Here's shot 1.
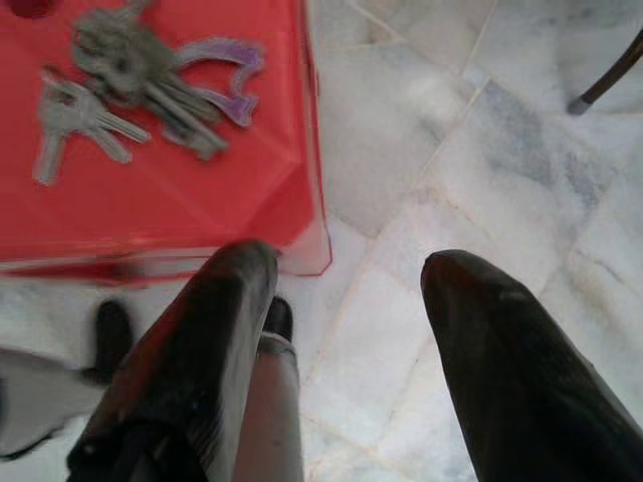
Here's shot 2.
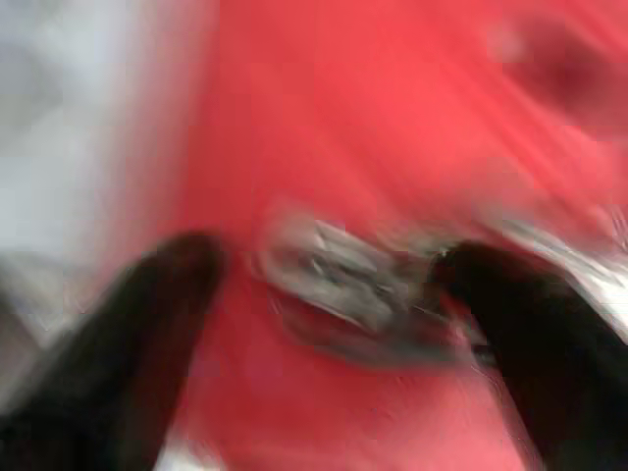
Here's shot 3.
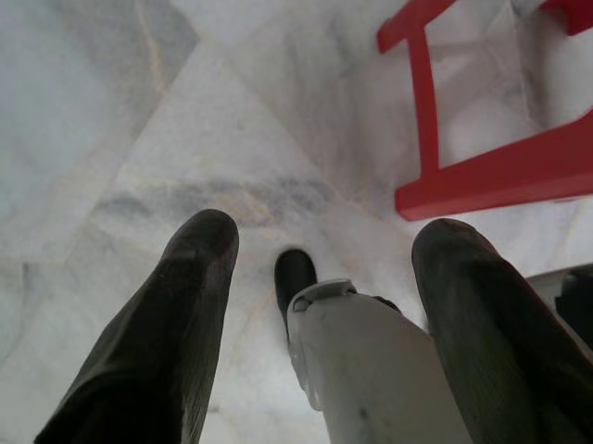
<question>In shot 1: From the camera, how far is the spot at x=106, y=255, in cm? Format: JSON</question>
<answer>{"value_cm": 19.6}</answer>
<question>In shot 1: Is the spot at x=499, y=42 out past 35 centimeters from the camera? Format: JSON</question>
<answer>{"value": true}</answer>
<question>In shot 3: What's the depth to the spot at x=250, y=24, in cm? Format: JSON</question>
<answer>{"value_cm": 61.8}</answer>
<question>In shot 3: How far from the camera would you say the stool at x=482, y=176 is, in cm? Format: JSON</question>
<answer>{"value_cm": 41.6}</answer>
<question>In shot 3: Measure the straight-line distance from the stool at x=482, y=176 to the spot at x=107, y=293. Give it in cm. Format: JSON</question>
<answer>{"value_cm": 58.7}</answer>
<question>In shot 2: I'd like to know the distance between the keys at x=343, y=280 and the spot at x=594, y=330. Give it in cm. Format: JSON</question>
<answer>{"value_cm": 5.1}</answer>
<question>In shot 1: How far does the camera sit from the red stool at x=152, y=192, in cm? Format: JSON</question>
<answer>{"value_cm": 19.2}</answer>
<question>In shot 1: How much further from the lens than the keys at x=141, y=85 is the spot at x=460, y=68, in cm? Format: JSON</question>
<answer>{"value_cm": 47.3}</answer>
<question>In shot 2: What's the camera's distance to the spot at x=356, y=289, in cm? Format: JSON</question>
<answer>{"value_cm": 9.7}</answer>
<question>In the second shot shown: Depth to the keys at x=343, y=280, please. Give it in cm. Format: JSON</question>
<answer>{"value_cm": 9.6}</answer>
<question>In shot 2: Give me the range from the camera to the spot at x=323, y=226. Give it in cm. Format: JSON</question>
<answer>{"value_cm": 10.0}</answer>
